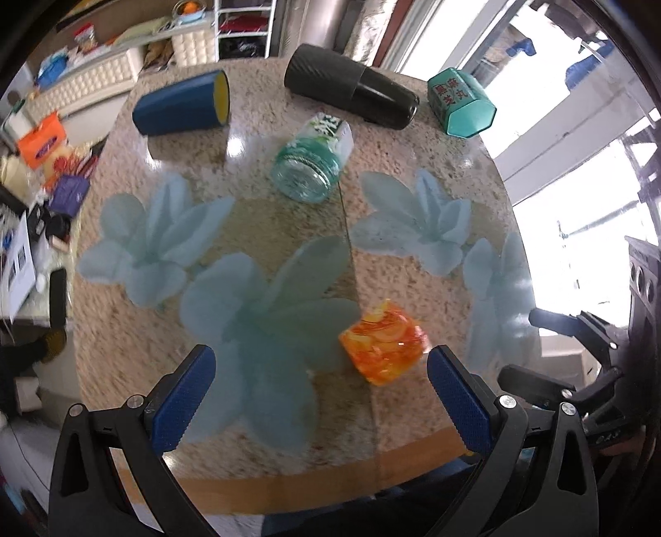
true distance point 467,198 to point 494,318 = 6.9 in
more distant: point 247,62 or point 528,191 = point 528,191
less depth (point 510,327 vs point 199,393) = point 199,393
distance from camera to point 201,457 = 7.0 in
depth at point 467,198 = 12.5 in
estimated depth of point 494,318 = 11.1 in
